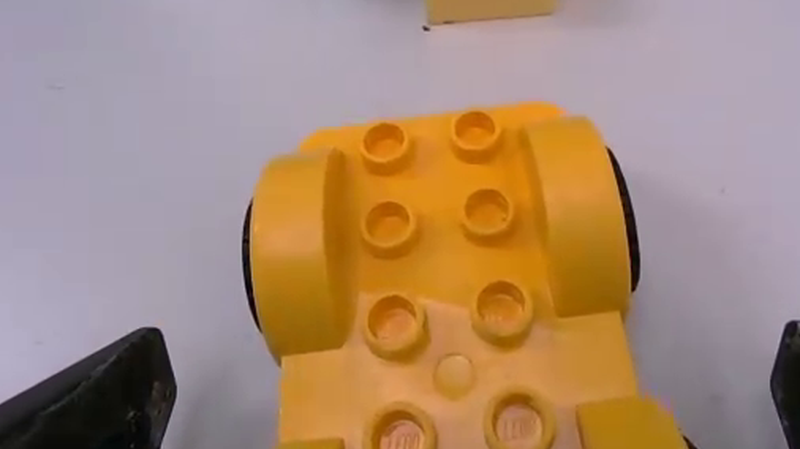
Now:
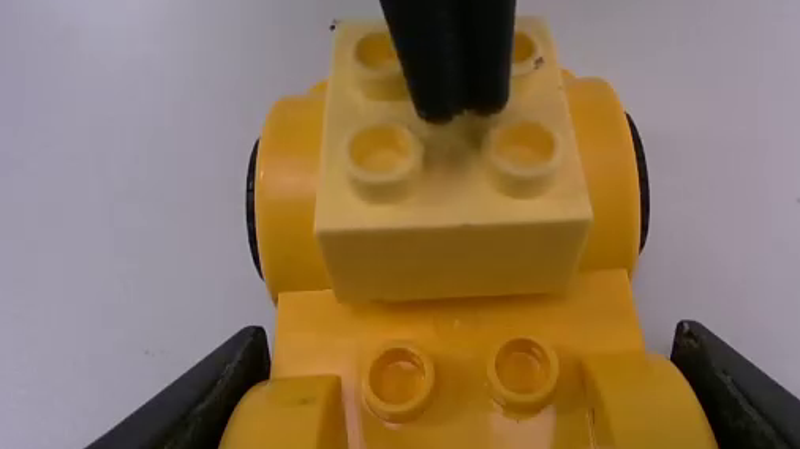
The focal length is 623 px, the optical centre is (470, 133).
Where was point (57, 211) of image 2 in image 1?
[172, 187]
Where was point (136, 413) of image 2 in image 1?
on the gripper
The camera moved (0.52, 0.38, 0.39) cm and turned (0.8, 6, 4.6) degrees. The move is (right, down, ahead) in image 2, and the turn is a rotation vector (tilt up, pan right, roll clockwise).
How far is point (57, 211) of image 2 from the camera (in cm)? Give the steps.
In image 1: (172, 187)
Lens distortion: small
Corrected for the turn = (172, 187) rotated by (-0.8, -6, -4.6) degrees = (93, 227)
Disparity in x = 93 − 57 = 36 px
Pixels from centre = 93 − 470 = -377 px
Depth = (focal length × move right − pixels from centre × move ahead) ÷ disparity = (623 × 0.52 − (-377) × 0.39) ÷ 36 = (323.96 − (-147.03)) ÷ 36 = 470.99 ÷ 36 = 13.1 cm
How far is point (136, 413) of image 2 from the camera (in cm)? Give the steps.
In image 1: it moves with the camera, so can't triangulate
Depth by eye ≈ 6.7 cm
